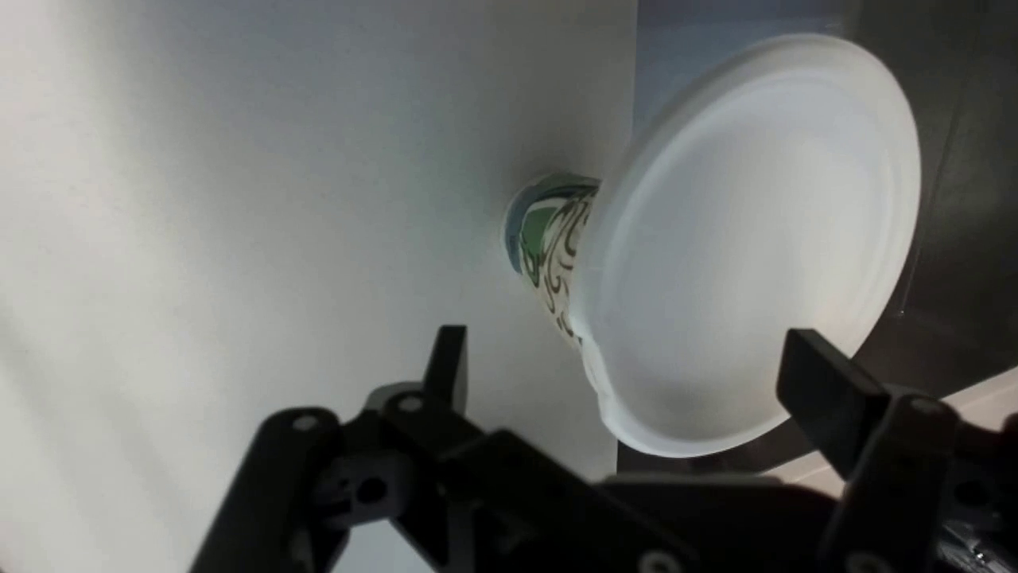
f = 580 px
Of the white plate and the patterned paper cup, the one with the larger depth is the patterned paper cup.
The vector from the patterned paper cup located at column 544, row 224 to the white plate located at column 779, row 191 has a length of 9.2cm.
